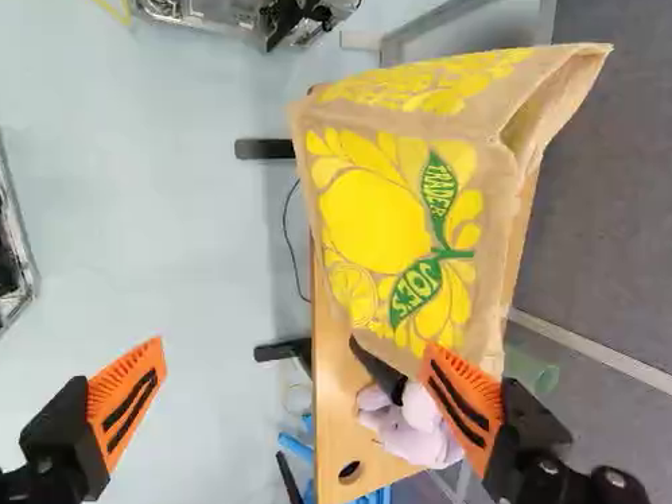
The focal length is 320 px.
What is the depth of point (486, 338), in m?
0.422
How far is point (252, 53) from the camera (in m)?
1.073
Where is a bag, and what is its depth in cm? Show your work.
Pixel: (418, 154)
Opposite edges: (448, 58), (480, 362)
Size in the image = sqrt((480 - 448)^2 + (362 - 58)^2) = 306 px
Physical size ≈ 37.4 cm
Distance from the camera = focal length * physical size / size in the image = 320 * 37.4 / 306 = 39.1 cm
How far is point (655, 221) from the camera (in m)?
0.620
